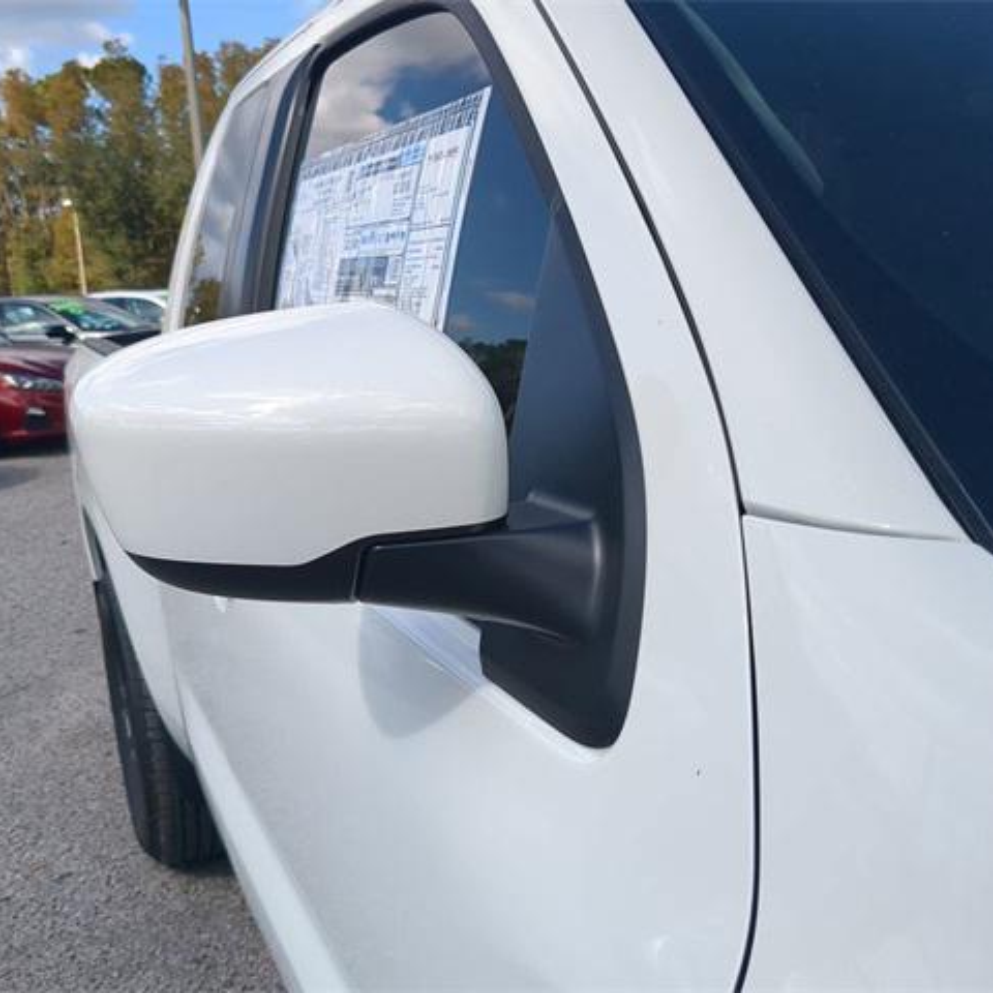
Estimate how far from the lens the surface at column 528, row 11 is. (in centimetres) About 119.8cm
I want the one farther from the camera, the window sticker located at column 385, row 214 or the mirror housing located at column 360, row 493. The window sticker
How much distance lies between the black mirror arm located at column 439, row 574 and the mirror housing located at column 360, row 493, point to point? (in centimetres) About 8.1cm
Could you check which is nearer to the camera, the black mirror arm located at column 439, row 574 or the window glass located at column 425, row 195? The black mirror arm
